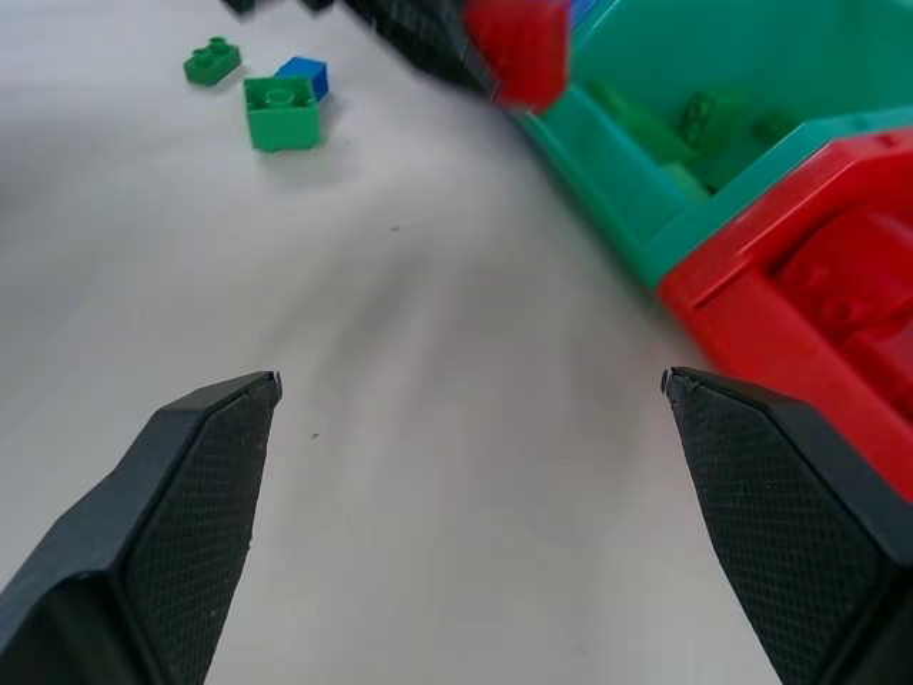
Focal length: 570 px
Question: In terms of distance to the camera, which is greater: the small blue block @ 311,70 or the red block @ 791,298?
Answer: the small blue block

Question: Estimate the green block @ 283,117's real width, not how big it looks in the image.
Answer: 3.1 cm

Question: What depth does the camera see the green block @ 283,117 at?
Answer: 25.4 cm

